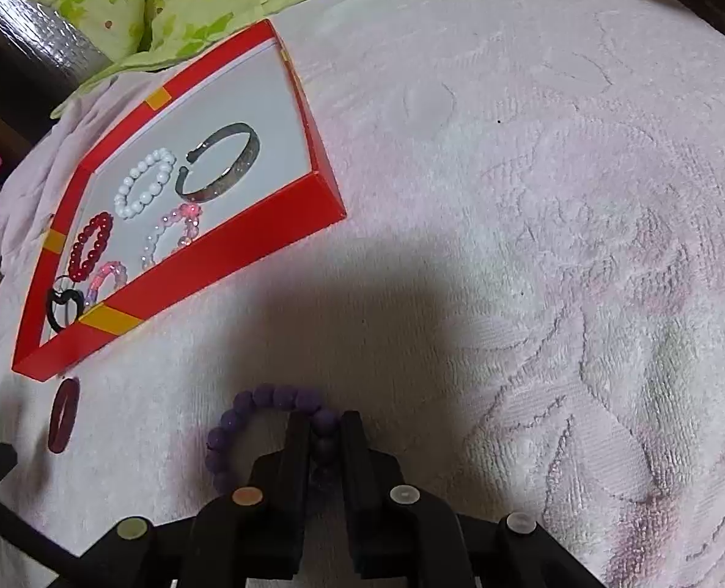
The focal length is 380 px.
Input: distance camera point x=16, y=250
[mm] No need to be exact.
Output: Around 436 millimeters
Input: What's the camera depth reading for point x=460, y=453 in mm? No need to be exact.
Output: Around 106 millimeters
Input: Which one is closer to the lens, point x=577, y=180 or point x=107, y=108, in this image?
Output: Point x=577, y=180
Input: Distance of point x=403, y=171 from the lens in mm? No need to be exact.
Output: Around 168 millimeters
Input: At what distance from the camera does point x=447, y=430 appear in mm? No need to be exact.
Output: Around 110 millimeters
